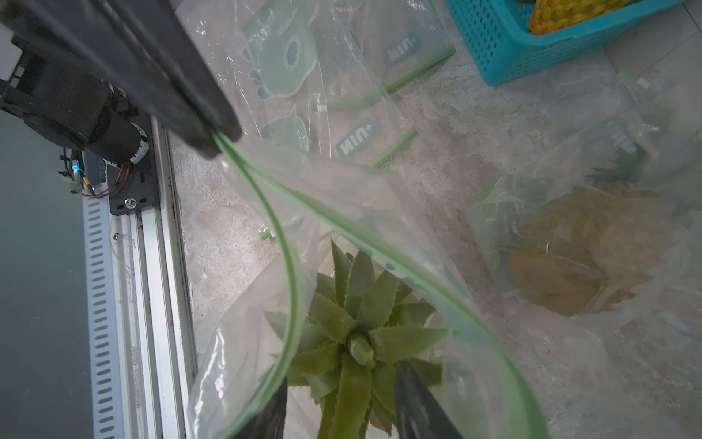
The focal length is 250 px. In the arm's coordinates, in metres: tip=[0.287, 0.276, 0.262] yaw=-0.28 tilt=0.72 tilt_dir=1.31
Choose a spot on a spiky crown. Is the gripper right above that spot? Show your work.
Spiky crown: at (357, 334)
Going straight down, the gripper lands at: (342, 362)
Offset right in the image ≈ 0.007 m
Offset up in the image ≈ 0.011 m
Image right, in the arm's axes = (cos(yaw), sin(yaw)) = (cos(-0.28), sin(-0.28)) = (0.961, -0.276)
Image up, in the arm's axes = (-sin(yaw), cos(yaw)) = (0.276, 0.961)
Move = offset right × image right + offset up × image up = 0.007 × (0.961, -0.276) + 0.011 × (0.276, 0.961) = (0.010, 0.009) m
New position = tip + move = (0.287, 0.276) + (0.010, 0.009) = (0.297, 0.285) m
Distance to move = √(0.010² + 0.009²) = 0.013 m
Lined up (within 0.02 m)? 0.013 < 0.02, so yes
